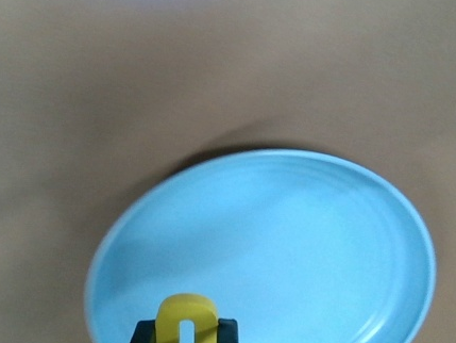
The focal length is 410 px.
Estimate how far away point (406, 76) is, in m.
0.203
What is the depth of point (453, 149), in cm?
22.3
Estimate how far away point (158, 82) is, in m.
0.198
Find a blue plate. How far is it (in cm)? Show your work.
Location: (307, 249)
Edge pixels: (103, 241), (433, 286)
Span in the image = sqrt((433 - 103)^2 + (286 - 241)^2) = 333 px
Actual span: about 18.4 cm
Depth = focal length * actual span / span in the image = 410 * 18.4 / 333 = 22.7 cm
